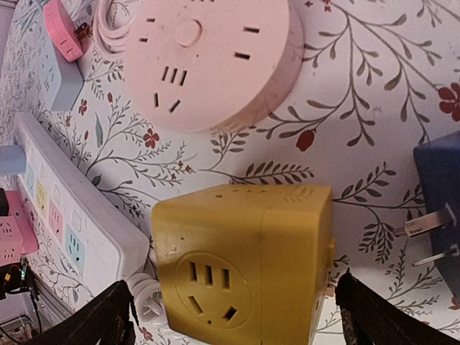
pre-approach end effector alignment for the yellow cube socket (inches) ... right by 0.1 / up by 1.4
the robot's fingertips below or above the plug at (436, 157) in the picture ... below
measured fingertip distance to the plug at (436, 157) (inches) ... 3.7
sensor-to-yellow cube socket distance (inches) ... 2.7
